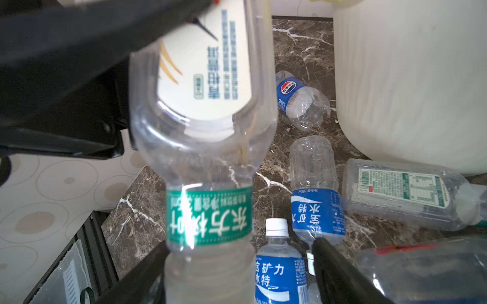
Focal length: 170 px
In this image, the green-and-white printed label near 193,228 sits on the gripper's left.
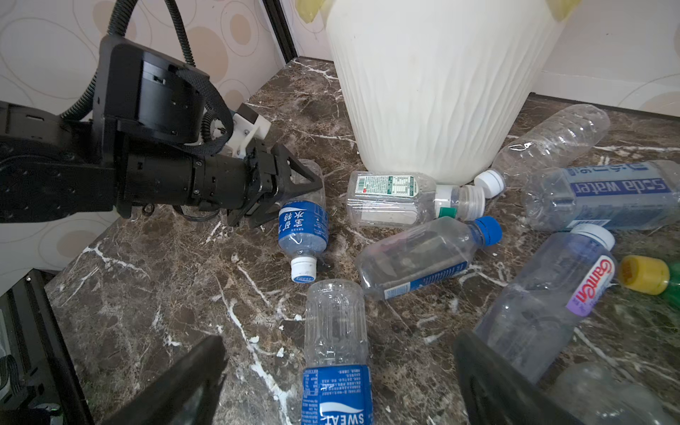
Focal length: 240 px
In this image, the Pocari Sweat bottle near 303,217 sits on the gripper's left.
